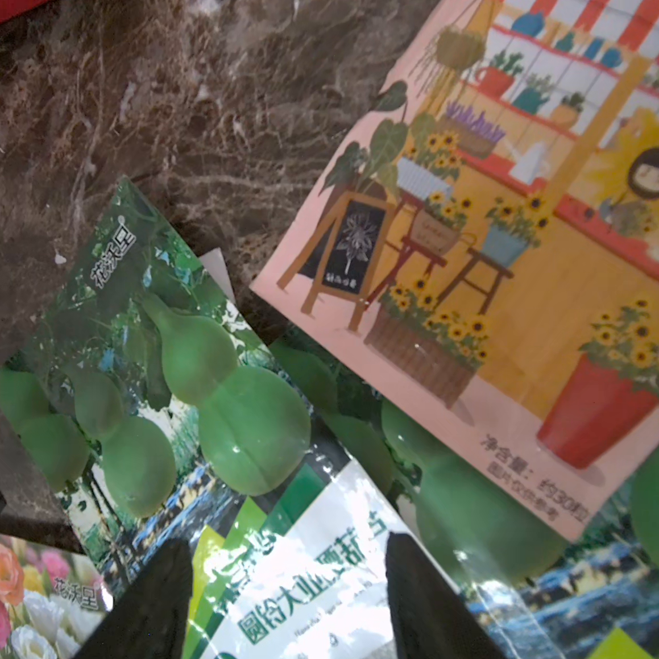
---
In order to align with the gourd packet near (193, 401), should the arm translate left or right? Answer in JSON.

{"answer": "left"}

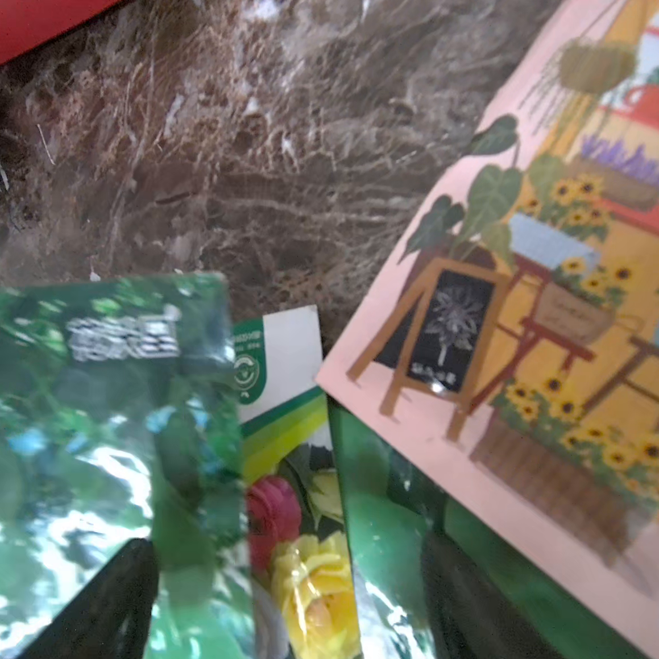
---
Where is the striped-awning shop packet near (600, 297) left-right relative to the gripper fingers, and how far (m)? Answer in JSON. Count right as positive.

{"right_m": 0.062}

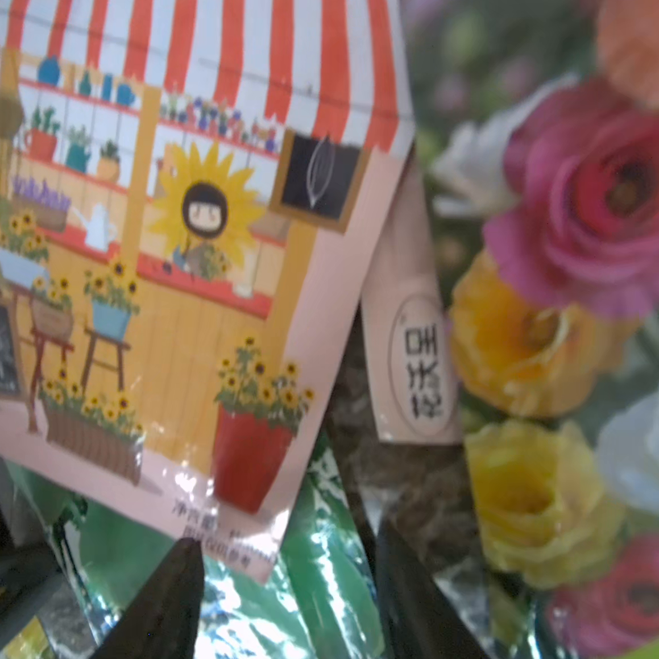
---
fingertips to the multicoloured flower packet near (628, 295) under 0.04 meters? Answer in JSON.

{"answer": false}

